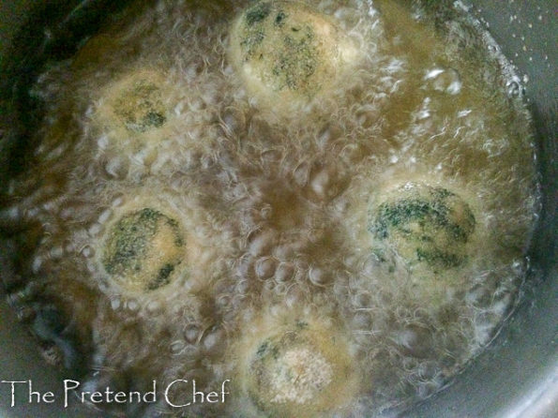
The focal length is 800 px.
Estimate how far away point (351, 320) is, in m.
0.34
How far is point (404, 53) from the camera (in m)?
0.36
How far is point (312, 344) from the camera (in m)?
0.33
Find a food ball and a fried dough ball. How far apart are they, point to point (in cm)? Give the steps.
Food ball: pixel (299, 371), depth ≈ 31.7 cm
Fried dough ball: pixel (425, 226), depth ≈ 32.1 cm
Gap in the image plane ≈ 7.6 cm
Depth gap = 32.1 − 31.7 = 0.4 cm
Distance = √(gap in the image plane² + depth gap²) = √(7.6² + 0.4²) = 7.6 cm
